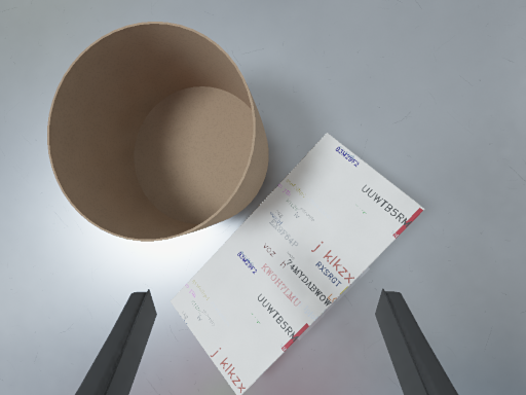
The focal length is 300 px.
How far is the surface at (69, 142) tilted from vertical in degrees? around 0°
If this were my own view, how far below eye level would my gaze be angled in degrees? around 83°
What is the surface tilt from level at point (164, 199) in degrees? around 0°
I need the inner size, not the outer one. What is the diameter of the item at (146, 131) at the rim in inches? around 4 inches
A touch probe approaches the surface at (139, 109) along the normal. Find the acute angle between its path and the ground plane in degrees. around 3°
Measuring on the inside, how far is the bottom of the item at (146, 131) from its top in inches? around 3 inches
